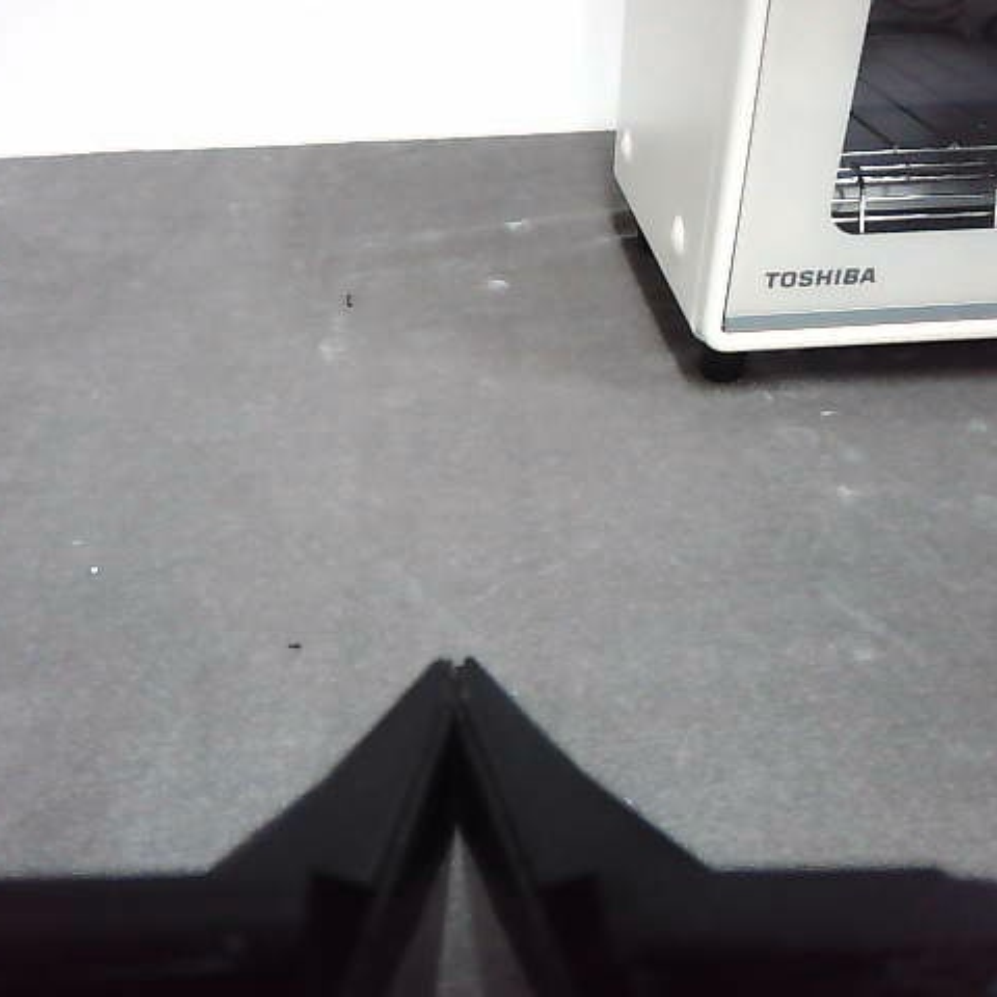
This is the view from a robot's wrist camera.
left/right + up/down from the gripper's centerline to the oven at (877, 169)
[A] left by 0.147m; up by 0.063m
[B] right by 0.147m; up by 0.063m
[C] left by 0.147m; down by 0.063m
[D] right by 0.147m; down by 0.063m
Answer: B
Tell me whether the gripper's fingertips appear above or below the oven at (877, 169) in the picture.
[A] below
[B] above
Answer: A
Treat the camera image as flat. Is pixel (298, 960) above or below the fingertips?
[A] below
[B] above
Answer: A
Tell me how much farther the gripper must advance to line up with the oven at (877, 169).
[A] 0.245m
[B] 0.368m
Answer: A
